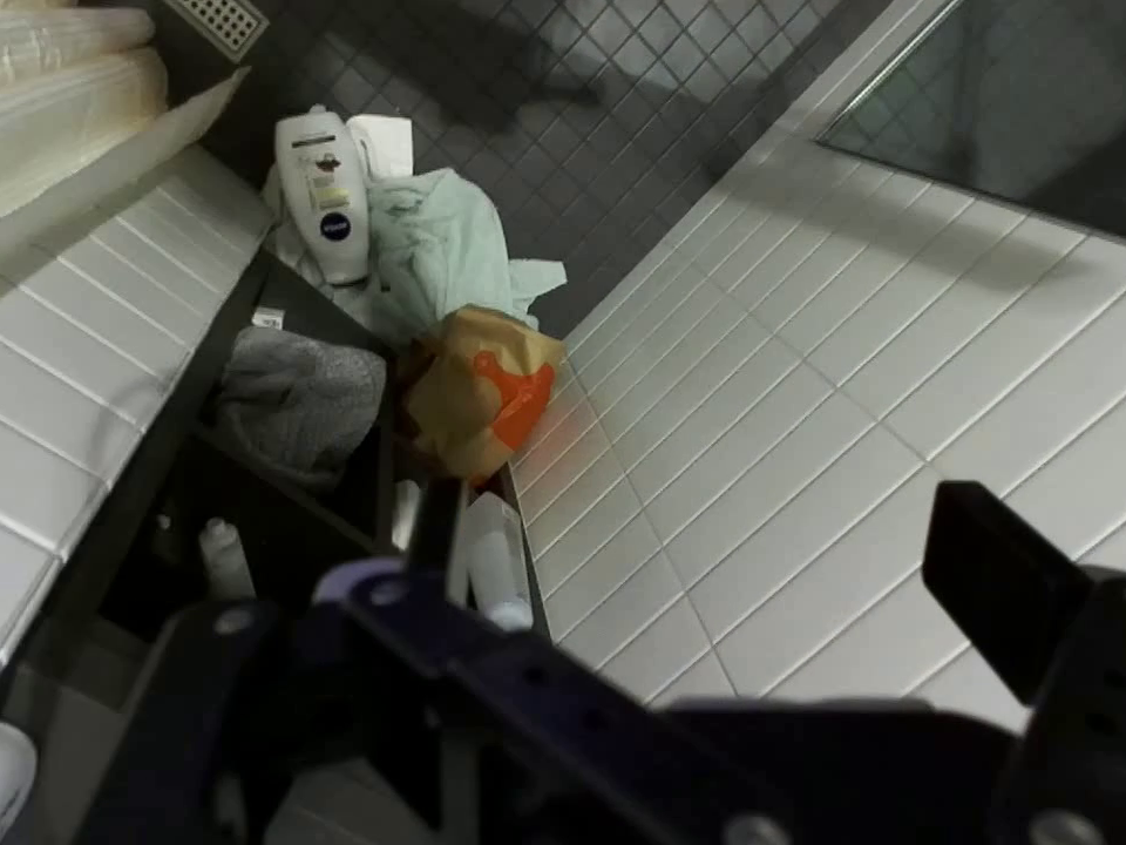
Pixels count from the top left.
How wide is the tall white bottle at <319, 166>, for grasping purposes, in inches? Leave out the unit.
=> 4.3
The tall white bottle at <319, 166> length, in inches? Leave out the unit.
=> 8.9
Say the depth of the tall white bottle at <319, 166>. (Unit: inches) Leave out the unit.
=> 44.9
